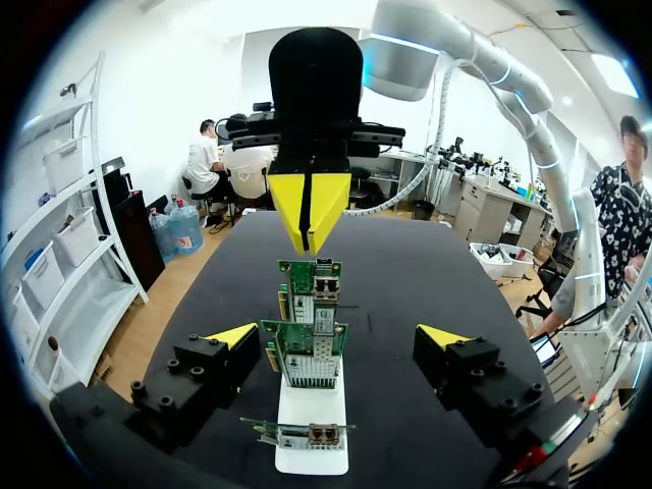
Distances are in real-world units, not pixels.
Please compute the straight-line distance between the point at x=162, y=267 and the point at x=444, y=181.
3081 mm
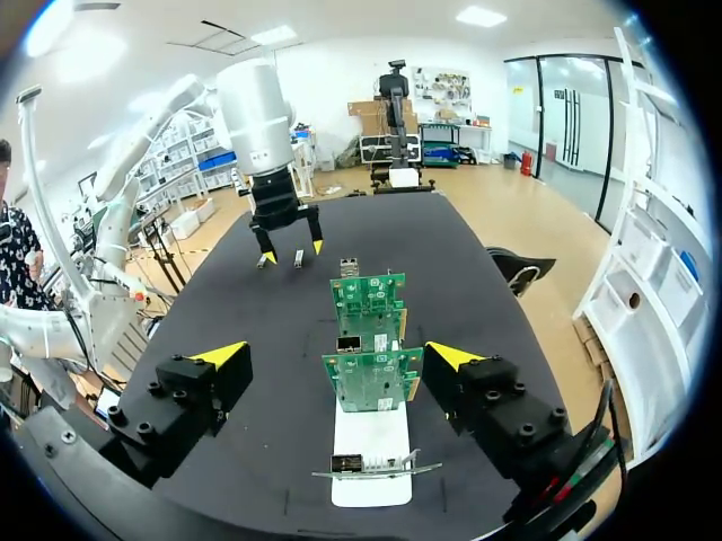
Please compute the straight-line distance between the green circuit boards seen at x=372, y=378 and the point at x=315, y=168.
3650 mm
